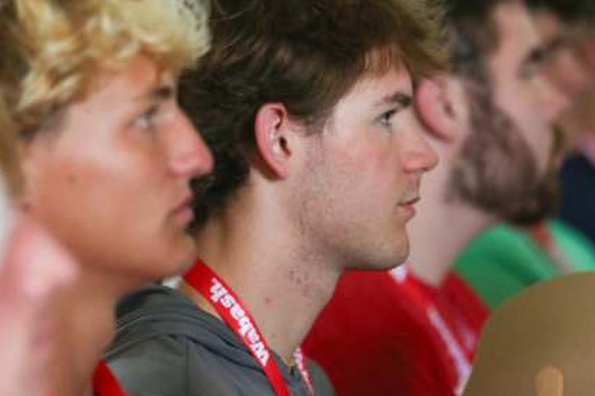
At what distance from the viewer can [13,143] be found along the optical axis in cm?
266

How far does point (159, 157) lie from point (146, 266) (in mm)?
126

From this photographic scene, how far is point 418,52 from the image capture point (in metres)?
4.70

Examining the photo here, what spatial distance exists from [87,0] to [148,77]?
0.12 m

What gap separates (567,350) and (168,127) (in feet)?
2.29

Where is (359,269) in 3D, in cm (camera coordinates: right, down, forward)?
(8, 9, 452)

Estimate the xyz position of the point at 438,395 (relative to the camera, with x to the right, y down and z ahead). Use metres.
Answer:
(0.20, 0.29, 4.94)

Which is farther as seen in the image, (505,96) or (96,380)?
(505,96)

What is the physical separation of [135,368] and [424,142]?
803 mm

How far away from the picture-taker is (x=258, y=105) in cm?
435

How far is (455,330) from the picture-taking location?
17.5 ft

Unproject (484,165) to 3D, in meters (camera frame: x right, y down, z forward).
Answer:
(0.31, -0.05, 5.64)

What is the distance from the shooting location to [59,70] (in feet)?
11.4

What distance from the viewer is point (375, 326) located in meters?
4.96

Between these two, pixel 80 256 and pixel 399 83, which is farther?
pixel 399 83

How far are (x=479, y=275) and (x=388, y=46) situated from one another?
165cm

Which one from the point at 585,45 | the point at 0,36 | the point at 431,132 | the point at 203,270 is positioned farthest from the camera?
the point at 585,45

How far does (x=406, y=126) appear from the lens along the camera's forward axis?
4567 mm

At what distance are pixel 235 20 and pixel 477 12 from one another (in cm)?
158

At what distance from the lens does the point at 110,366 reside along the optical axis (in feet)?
12.9

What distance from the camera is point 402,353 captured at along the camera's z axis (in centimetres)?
494

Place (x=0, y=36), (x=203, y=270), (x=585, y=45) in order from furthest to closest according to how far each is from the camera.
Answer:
1. (x=585, y=45)
2. (x=203, y=270)
3. (x=0, y=36)
